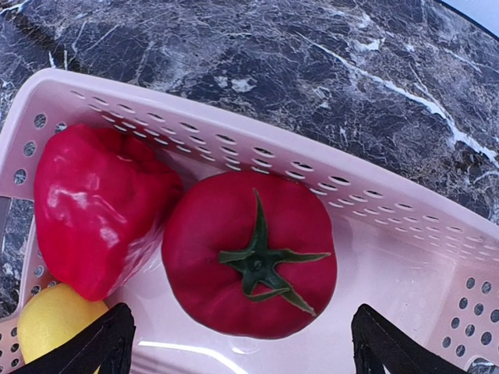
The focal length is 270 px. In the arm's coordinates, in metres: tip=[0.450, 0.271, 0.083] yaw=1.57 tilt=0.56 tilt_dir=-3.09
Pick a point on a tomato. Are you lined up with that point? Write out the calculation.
Tomato: at (249, 253)
Spot straight below the gripper: (243, 319)
Offset right in the image: about 0.002 m
Offset up in the image: about 0.028 m
Image right, in the arm's axes = (cos(yaw), sin(yaw)) = (cos(1.57), sin(1.57)) = (0.001, 1.000)
Image up, in the arm's axes = (-sin(yaw), cos(yaw)) = (-1.000, 0.001)
Move = offset right * image right + offset up * image up = 0.002 * (0.001, 1.000) + 0.028 * (-1.000, 0.001) = (-0.028, 0.002) m
New position = tip + move = (0.450, 0.271) + (-0.028, 0.002) = (0.422, 0.273) m
Length of the move = sqrt((-0.028)^2 + 0.002^2) = 0.028 m
Lined up (within 0.02 m)? 0.028 >= 0.02, so no
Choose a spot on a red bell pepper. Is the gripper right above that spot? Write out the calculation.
Red bell pepper: at (93, 210)
Spot straight below the gripper: (243, 319)
Offset right in the image: about -0.062 m
Offset up in the image: about 0.043 m
Image right, in the arm's axes = (cos(yaw), sin(yaw)) = (cos(1.57), sin(1.57)) = (0.001, 1.000)
Image up, in the arm's axes = (-sin(yaw), cos(yaw)) = (-1.000, 0.001)
Move = offset right * image right + offset up * image up = -0.062 * (0.001, 1.000) + 0.043 * (-1.000, 0.001) = (-0.043, -0.062) m
New position = tip + move = (0.450, 0.271) + (-0.043, -0.062) = (0.407, 0.209) m
Length of the move = sqrt((-0.043)^2 + (-0.062)^2) = 0.075 m
Lined up (within 0.02 m)? 0.075 >= 0.02, so no
